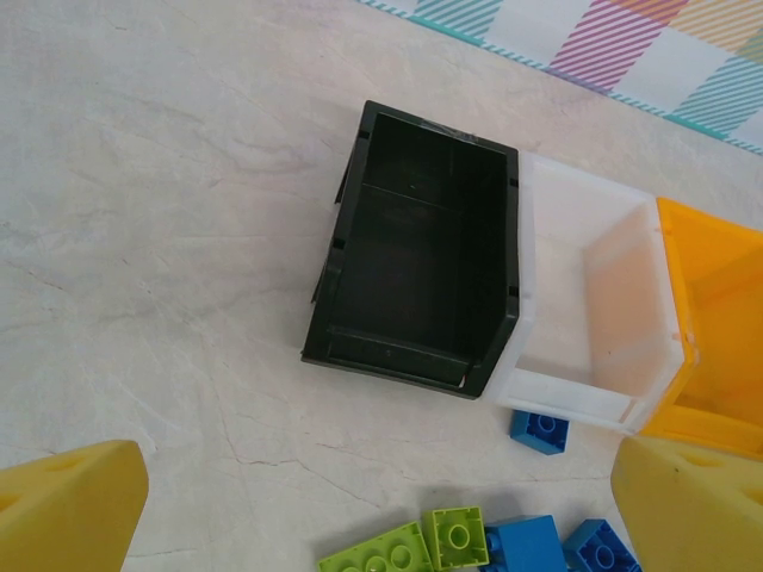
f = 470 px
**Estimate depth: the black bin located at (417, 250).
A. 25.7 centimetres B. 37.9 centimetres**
B.

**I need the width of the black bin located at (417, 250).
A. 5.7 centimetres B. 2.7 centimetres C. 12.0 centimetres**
C.

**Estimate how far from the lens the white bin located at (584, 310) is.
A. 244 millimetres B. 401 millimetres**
B.

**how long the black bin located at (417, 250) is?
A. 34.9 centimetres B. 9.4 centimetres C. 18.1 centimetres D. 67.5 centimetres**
C.

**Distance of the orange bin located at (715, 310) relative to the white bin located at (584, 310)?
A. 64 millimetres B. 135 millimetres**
B.

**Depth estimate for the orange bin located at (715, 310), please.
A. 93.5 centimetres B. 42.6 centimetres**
B.

